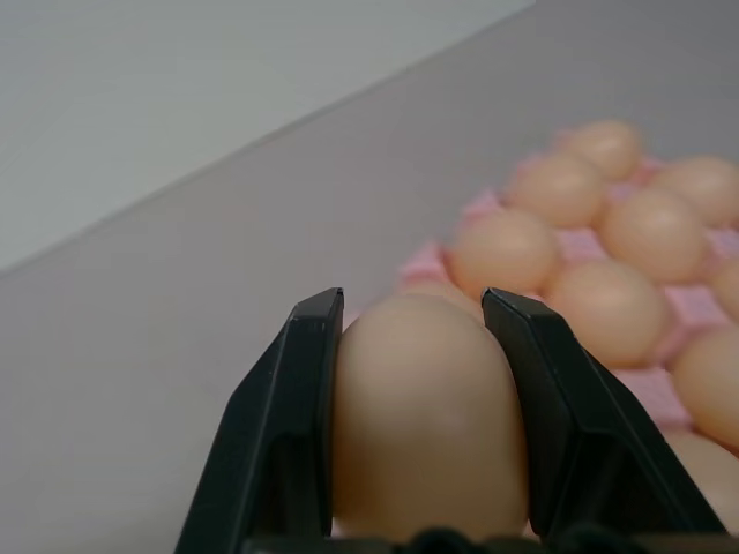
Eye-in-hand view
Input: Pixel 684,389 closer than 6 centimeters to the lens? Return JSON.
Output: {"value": false}
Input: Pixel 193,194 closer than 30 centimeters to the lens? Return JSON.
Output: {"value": true}
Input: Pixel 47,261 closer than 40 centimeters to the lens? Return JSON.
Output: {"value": true}
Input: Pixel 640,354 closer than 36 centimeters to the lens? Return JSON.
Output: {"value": true}
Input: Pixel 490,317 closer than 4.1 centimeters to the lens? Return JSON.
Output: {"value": false}
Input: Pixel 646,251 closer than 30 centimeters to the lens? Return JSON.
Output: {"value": true}
